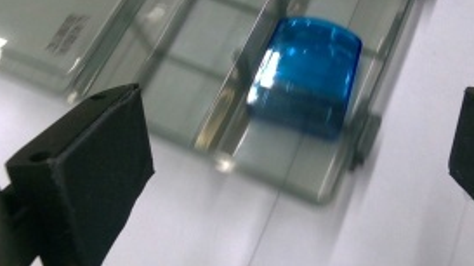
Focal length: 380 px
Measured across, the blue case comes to 2.0 in.
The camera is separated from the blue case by 7.6 in.
